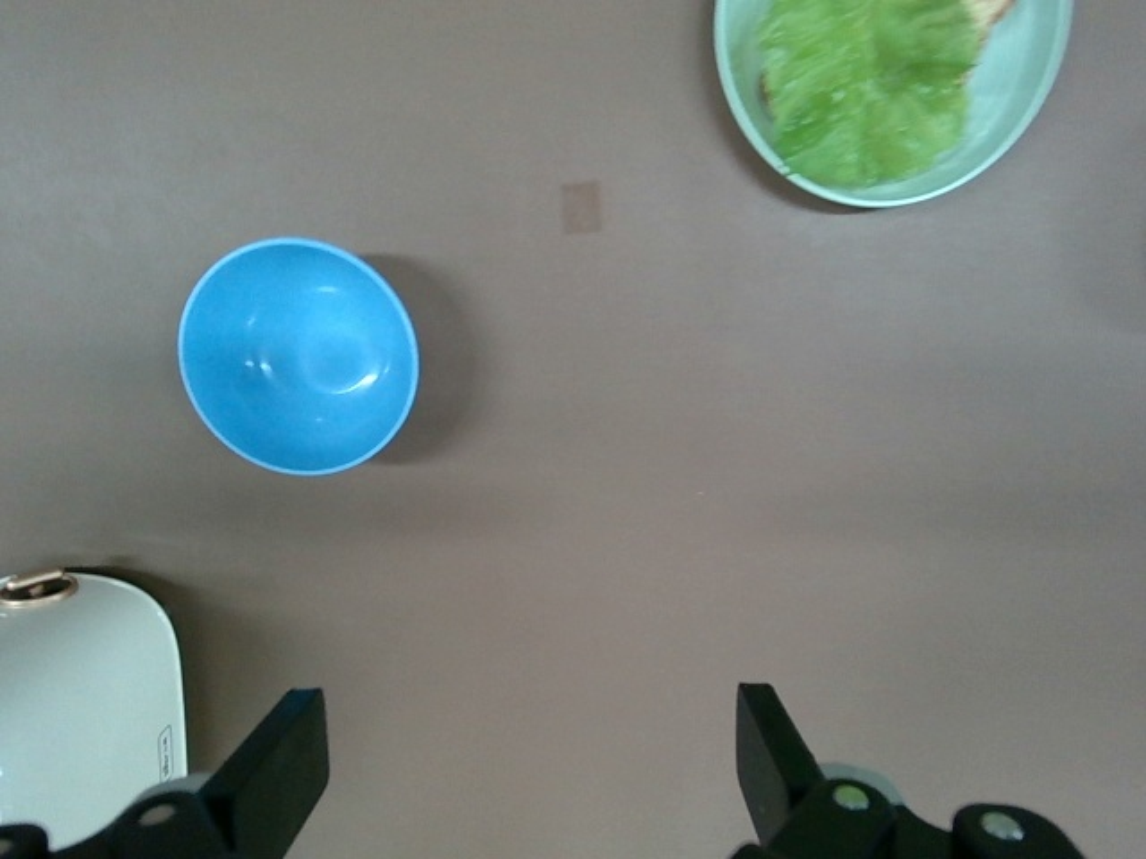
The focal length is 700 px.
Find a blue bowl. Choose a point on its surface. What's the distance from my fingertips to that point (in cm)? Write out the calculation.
Where the fingertips would meet: at (535, 699), depth: about 16.4 cm
Blue bowl: at (299, 355), depth: about 43.6 cm
Ahead = object depth - fingertip depth = 43.6 - 16.4 = 27.2 cm
Right of the fingertips: about -16.5 cm
Down from the fingertips: about -11.4 cm
Distance = sqrt(ahead^2 + right^2 + down^2) = sqrt(27.2^2 + (-16.5)^2 + (-11.4)^2) = 33.8 cm
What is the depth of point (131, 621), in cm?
44.3
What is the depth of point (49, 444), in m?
0.454
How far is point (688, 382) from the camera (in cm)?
45.2
